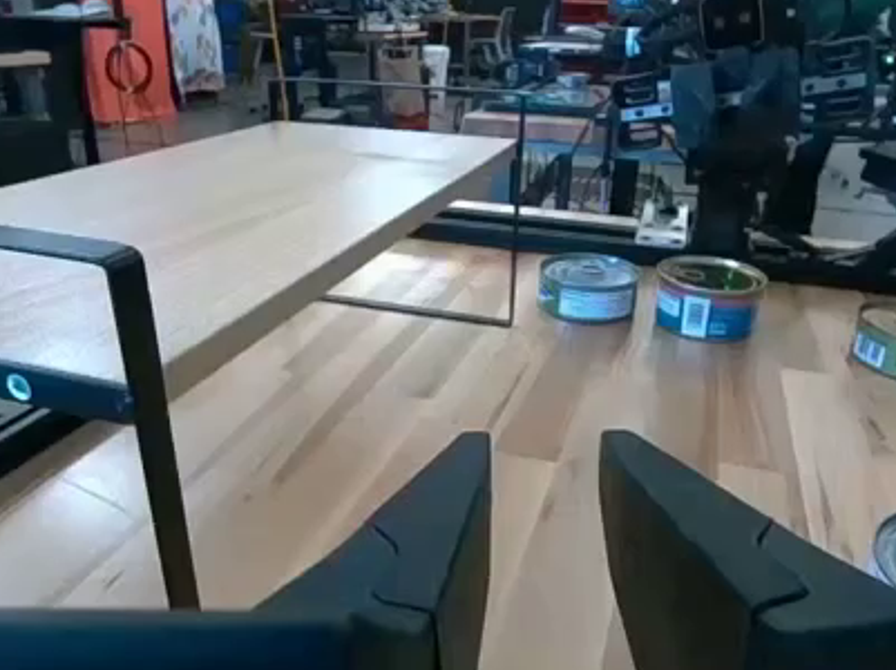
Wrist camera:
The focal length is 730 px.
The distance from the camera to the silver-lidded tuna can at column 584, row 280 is 59 cm.
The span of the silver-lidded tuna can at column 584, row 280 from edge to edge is 8 cm.
